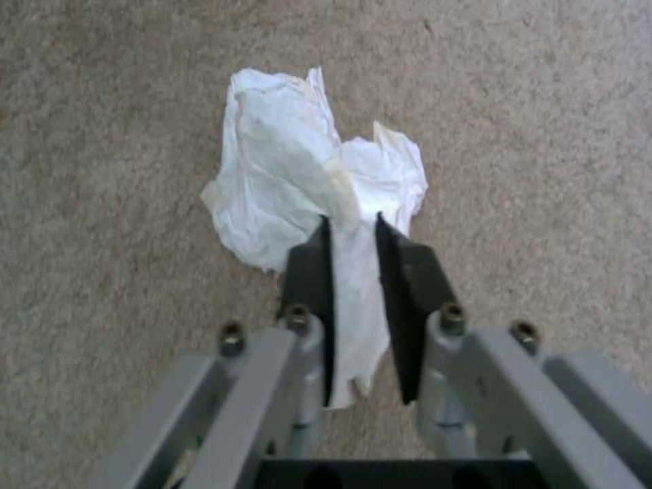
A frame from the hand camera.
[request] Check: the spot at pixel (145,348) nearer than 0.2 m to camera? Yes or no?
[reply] Yes
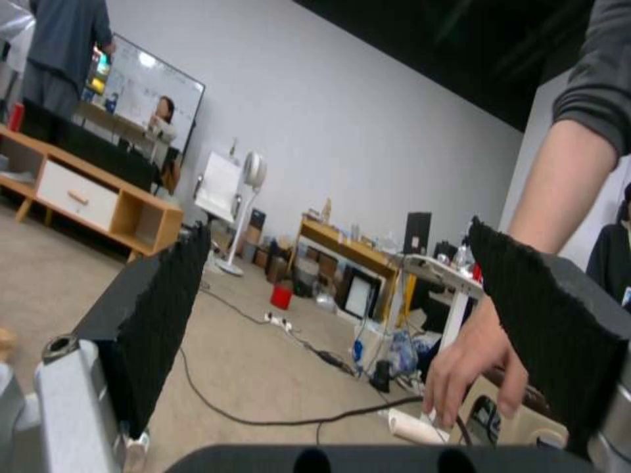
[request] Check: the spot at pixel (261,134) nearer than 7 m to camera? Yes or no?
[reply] Yes
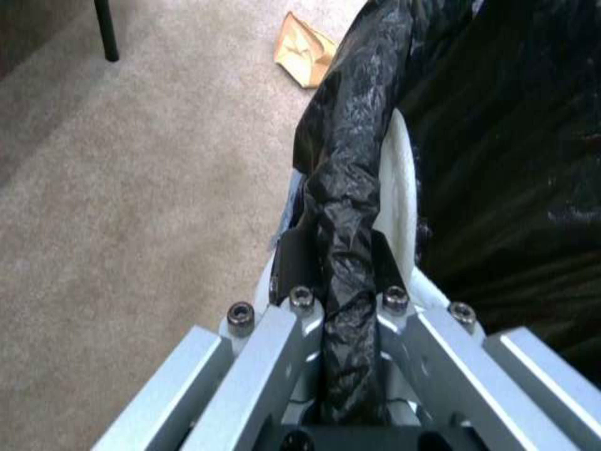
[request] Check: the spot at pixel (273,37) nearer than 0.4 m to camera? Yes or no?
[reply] No
